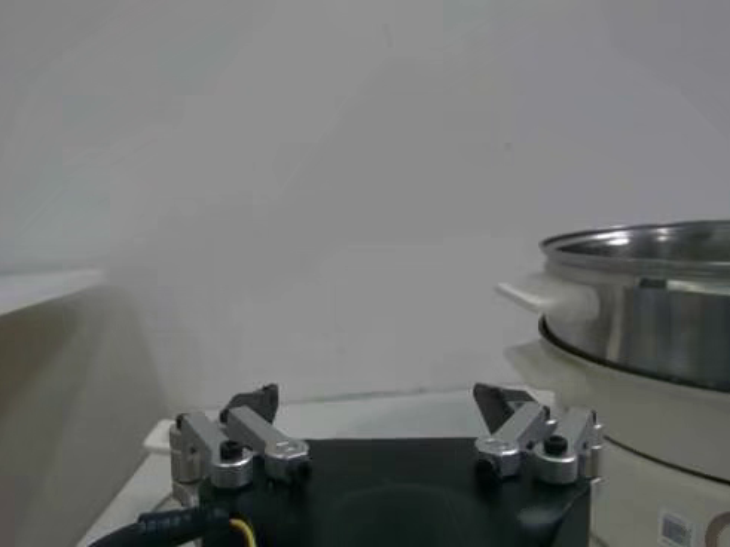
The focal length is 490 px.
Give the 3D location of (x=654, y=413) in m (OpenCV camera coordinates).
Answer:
(0.177, 0.086, 0.300)

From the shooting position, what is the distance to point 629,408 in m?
0.312

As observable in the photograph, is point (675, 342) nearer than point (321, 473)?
No

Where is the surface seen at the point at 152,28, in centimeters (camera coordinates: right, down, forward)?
(-26.2, -30.1, 59.3)

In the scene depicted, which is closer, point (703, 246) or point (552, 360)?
point (552, 360)

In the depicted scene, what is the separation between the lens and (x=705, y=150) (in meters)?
0.640

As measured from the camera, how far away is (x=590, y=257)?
321mm

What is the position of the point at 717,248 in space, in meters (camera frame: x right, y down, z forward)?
(0.345, -0.024, 0.483)

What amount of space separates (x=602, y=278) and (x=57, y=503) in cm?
77.5

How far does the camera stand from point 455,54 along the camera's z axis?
611mm

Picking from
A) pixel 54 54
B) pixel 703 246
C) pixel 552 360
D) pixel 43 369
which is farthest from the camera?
pixel 43 369

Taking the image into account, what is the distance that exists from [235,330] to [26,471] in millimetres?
371

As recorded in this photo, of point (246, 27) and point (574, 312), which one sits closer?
point (574, 312)

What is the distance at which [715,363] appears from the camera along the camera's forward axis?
270 mm

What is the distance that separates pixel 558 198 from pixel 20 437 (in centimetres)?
80.7

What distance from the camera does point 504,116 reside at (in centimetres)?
62.5

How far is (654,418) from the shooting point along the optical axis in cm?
30.1

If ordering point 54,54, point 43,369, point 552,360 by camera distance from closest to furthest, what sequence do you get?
point 552,360 → point 54,54 → point 43,369

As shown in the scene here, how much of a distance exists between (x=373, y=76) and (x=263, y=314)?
337 mm

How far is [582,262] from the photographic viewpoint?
32.8cm

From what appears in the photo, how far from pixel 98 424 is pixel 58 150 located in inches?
14.67

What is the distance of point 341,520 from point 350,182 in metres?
0.525

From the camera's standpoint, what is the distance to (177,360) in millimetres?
659
